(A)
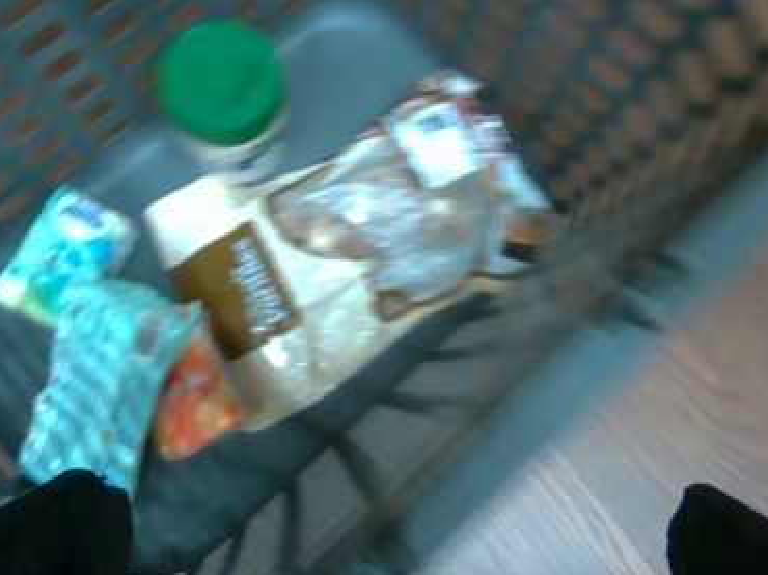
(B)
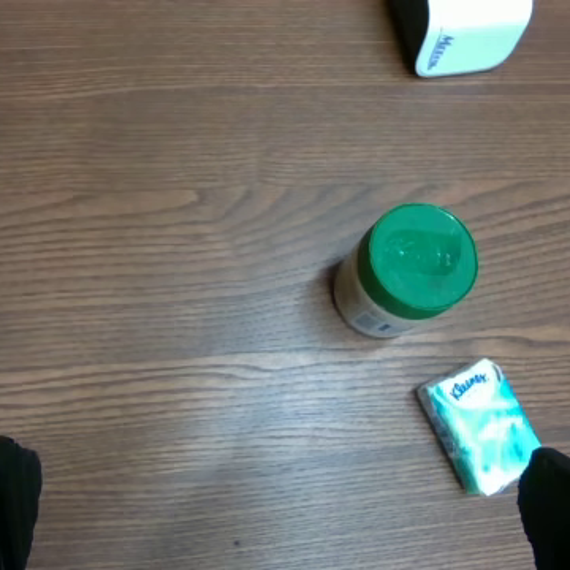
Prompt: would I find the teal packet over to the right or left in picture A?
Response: left

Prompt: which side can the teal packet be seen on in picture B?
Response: right

